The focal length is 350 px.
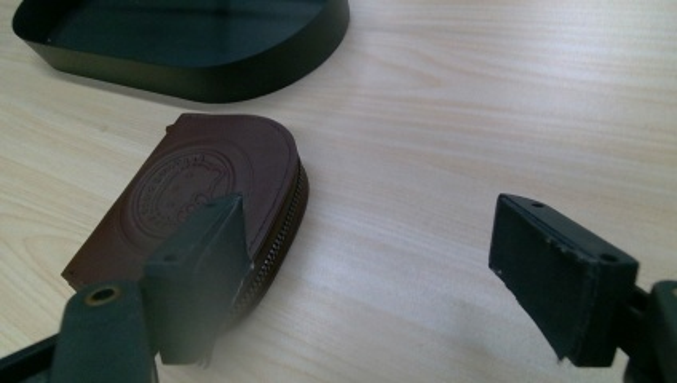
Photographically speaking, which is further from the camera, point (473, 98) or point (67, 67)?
point (67, 67)

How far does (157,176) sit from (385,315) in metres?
0.122

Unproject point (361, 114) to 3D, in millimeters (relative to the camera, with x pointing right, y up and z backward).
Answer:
(14, 45, -197)

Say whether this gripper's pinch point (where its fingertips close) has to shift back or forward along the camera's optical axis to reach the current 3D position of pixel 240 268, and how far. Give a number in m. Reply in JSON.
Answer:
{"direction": "back", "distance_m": 0.020}

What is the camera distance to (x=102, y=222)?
0.508ft

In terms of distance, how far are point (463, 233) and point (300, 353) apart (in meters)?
0.084

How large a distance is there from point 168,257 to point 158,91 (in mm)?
210

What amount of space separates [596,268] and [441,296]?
0.081 m

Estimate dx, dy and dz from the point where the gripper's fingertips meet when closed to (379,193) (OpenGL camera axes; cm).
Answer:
(1.1, 0.8, -5.6)

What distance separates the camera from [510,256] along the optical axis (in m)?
0.089

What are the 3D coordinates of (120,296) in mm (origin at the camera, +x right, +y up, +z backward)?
(-39, -19, -62)

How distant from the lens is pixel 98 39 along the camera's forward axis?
0.300 meters

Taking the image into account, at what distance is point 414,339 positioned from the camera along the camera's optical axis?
13.2cm

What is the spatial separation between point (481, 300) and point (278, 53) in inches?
6.55

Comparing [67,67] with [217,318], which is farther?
[67,67]

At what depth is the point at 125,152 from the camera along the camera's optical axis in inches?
8.55

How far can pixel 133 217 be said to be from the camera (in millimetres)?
152

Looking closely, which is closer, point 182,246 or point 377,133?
point 182,246

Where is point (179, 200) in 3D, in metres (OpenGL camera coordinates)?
(-0.070, -0.003, -0.153)

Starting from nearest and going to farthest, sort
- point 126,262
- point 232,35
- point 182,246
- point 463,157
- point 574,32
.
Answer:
1. point 182,246
2. point 126,262
3. point 463,157
4. point 574,32
5. point 232,35

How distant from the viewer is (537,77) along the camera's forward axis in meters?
0.188

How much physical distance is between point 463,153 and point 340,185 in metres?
0.063

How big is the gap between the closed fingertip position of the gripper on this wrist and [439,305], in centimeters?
5.4

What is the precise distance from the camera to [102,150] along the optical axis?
22.2 centimetres

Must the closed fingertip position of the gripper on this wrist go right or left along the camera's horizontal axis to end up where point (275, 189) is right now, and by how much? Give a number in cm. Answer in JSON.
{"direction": "left", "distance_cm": 3.5}

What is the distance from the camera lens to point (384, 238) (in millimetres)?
156

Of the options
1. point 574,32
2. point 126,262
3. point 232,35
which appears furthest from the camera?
point 232,35
